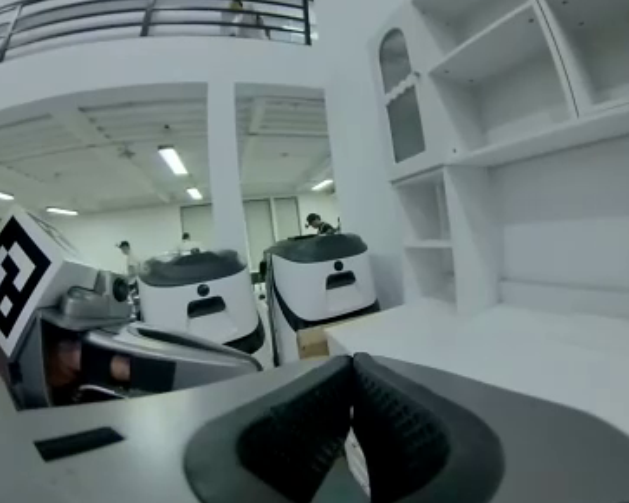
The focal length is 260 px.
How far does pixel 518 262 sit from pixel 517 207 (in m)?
0.20

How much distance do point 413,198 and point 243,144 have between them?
3.36m

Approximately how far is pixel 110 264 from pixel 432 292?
18.170 feet

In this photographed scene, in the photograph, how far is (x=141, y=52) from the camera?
1.65m

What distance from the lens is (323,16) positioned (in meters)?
2.08

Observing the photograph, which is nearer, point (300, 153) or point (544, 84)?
point (544, 84)

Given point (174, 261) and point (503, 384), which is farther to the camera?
point (174, 261)

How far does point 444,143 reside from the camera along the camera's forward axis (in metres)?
0.76

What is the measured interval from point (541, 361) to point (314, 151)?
13.900ft

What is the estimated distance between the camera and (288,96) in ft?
7.61

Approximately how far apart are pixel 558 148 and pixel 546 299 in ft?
1.64

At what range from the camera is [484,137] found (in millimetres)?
828

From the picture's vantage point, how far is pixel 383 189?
5.115ft

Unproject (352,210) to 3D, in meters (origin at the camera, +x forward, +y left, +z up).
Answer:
(2.018, -0.296, 0.318)

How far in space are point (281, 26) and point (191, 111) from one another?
55.05 inches

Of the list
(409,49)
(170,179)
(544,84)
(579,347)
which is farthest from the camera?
(170,179)

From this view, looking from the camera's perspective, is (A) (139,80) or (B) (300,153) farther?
(B) (300,153)

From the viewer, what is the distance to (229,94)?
76.72 inches

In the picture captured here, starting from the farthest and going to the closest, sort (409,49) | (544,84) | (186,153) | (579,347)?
(186,153) > (409,49) > (544,84) > (579,347)

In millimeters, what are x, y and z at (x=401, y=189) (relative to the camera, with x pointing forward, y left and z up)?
(1032, -359, 256)

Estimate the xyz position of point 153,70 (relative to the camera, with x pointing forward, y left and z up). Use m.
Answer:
(1.712, 1.355, 1.409)

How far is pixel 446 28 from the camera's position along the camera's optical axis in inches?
30.87

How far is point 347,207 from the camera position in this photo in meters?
2.09
